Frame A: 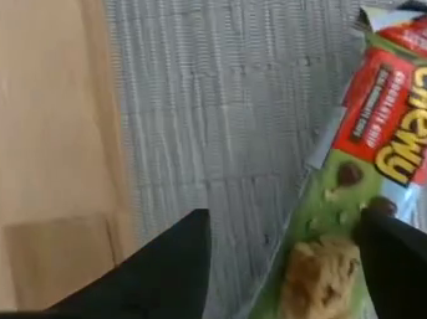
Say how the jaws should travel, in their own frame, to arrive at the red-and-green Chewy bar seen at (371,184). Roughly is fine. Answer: 25 millimetres right, 8 millimetres up, 8 millimetres forward.
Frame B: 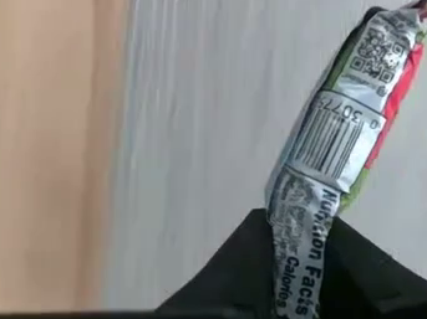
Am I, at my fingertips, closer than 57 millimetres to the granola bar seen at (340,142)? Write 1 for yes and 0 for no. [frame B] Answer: 1
